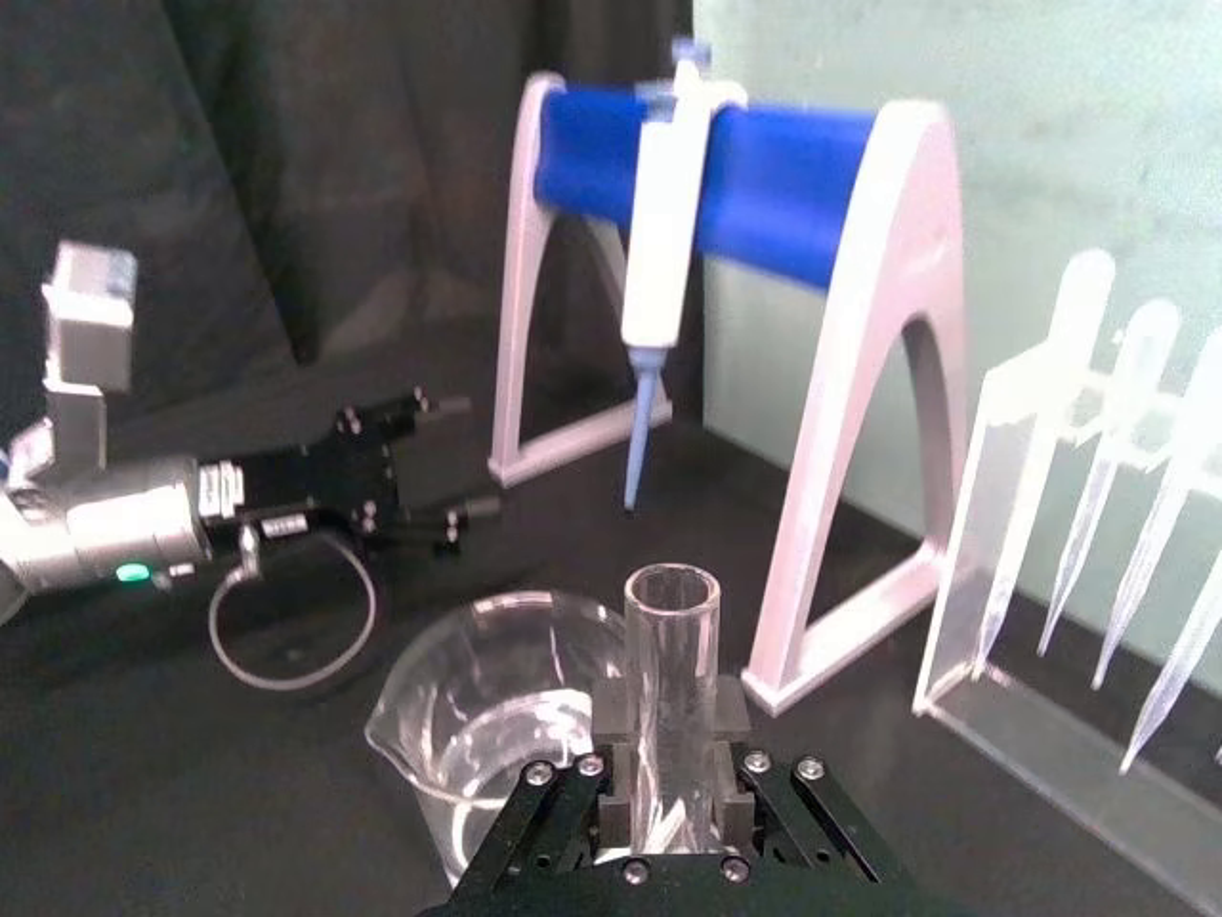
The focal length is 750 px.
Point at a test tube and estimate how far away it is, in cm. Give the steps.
Location: (673, 791)
Edge pixels: (631, 708), (713, 708)
Span in the image = 713 − 631 = 82 px
True span ≈ 1.5 cm
Distance from the camera = focal length × true span ÷ span in the image = 750 × 1.5 ÷ 82 = 13.7 cm
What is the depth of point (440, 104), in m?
0.765
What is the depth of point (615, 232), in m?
0.542
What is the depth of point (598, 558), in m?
0.511
